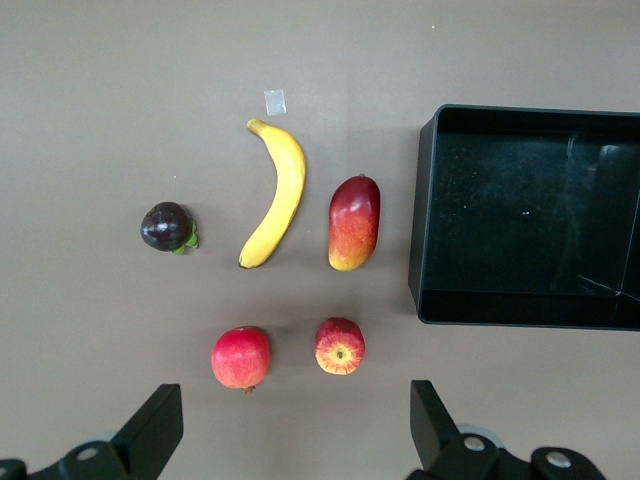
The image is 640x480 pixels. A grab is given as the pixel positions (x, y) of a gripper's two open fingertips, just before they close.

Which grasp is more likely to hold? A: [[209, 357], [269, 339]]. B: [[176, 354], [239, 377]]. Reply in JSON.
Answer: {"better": "A", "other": "finger_hits_object"}

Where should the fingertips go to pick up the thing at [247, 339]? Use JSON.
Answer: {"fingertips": [[210, 343], [273, 368]]}

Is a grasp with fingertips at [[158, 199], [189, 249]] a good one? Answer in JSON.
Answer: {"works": true}

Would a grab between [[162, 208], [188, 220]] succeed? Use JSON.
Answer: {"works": false, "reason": "too_narrow"}

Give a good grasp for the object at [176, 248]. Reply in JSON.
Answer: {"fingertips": [[169, 196], [171, 257]]}

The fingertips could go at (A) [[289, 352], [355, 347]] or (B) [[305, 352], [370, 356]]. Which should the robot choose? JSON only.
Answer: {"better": "B", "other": "finger_hits_object"}

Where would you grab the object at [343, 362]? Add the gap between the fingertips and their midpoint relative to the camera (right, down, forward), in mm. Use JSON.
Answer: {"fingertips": [[307, 345], [371, 340]], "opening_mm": 86, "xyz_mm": [21, 132, 516]}

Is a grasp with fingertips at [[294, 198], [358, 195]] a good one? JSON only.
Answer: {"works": false, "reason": "finger_hits_object"}

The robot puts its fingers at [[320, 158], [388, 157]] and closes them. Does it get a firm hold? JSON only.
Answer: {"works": false, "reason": "misses"}

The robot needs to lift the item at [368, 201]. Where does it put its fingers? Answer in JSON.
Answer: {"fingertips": [[321, 222], [385, 222]]}

